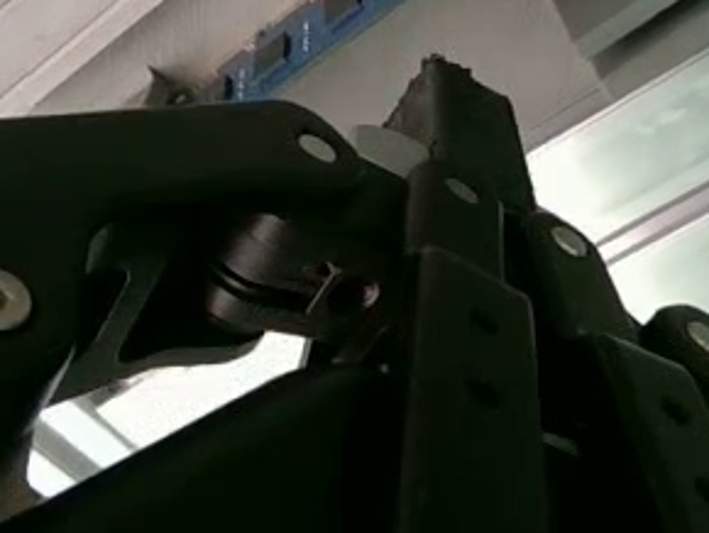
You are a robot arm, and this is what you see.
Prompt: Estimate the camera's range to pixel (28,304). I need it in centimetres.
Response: 7.9

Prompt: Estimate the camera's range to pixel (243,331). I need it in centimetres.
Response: 11.6

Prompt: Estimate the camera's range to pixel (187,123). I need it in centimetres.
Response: 11.1

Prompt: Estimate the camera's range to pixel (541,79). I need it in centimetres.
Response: 20.3

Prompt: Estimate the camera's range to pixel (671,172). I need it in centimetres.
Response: 22.3

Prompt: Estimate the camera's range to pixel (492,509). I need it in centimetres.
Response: 7.6

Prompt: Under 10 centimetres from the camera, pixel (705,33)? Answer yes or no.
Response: no

